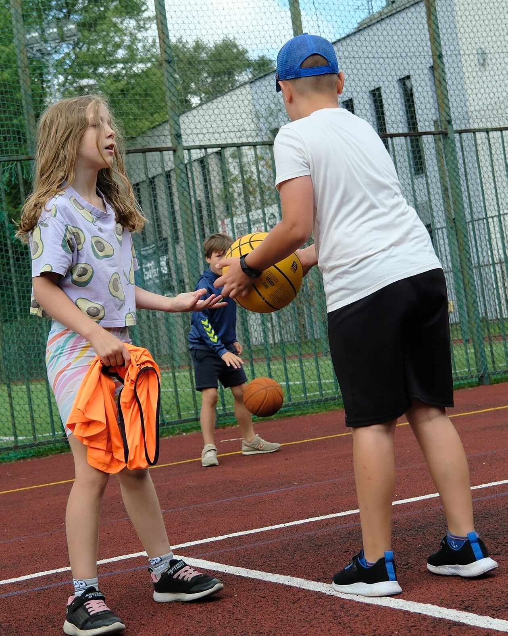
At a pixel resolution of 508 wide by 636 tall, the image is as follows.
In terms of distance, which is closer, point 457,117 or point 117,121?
point 117,121

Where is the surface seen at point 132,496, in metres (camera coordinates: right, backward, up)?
(-0.48, -3.19, -0.70)

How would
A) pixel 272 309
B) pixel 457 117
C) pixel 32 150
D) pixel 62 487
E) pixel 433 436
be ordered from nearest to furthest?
pixel 433 436
pixel 272 309
pixel 62 487
pixel 32 150
pixel 457 117

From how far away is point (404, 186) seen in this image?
472 inches

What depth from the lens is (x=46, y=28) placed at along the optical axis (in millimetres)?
9039

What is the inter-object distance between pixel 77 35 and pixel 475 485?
698 centimetres

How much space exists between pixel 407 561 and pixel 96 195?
1.98 m

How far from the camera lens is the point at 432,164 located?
1088 centimetres

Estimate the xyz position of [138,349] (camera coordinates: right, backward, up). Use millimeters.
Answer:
(-457, -3230, -124)

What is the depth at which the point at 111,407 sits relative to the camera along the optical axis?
3057 millimetres

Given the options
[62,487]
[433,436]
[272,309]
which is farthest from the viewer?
[62,487]

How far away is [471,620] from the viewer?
2.58 m

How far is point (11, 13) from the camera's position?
29.1ft

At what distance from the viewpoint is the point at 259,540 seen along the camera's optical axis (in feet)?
13.2

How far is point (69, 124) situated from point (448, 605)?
89.5 inches

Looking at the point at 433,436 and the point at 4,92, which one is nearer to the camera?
the point at 433,436

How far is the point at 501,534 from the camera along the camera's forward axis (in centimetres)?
357

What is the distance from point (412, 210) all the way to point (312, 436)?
4947 mm

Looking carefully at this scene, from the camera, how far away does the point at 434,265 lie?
3.11 metres

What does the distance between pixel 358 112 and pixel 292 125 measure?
8026mm

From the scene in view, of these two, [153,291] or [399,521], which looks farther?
[153,291]

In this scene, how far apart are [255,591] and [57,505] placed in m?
3.05

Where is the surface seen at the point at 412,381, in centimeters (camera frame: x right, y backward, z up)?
(60, -308, -24)
